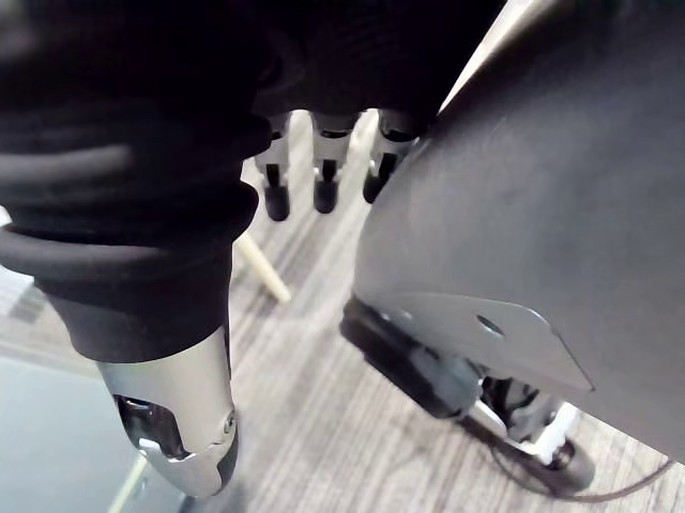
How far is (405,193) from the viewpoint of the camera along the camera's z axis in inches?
3.91

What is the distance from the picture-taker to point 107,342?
5.9cm

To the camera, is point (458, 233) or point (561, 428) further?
point (561, 428)

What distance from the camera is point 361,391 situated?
1.501 ft

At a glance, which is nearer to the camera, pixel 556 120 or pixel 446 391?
pixel 556 120

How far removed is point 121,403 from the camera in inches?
2.75

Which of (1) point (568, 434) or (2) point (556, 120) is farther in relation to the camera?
(1) point (568, 434)

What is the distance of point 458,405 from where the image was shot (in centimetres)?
17.1

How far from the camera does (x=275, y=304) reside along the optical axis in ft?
1.86

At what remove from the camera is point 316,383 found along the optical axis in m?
0.48

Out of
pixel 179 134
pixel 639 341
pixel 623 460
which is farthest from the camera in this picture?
pixel 623 460

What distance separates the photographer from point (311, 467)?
0.43 metres

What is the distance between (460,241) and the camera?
8.7 cm

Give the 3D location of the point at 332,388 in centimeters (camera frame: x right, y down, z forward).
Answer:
(0.0, 17.0, 47.1)

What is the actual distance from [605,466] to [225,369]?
469mm

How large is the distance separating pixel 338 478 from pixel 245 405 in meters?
0.17

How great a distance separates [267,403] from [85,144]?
0.50 meters

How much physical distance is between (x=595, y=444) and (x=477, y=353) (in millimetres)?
388

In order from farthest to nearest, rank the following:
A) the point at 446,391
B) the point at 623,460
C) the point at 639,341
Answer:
the point at 623,460 > the point at 446,391 > the point at 639,341

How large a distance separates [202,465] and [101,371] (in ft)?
0.12

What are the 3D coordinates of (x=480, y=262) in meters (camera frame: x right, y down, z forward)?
(0.039, -0.002, 0.085)

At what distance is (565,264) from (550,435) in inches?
15.36

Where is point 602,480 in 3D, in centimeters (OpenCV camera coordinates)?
(29.4, 22.8, 34.9)
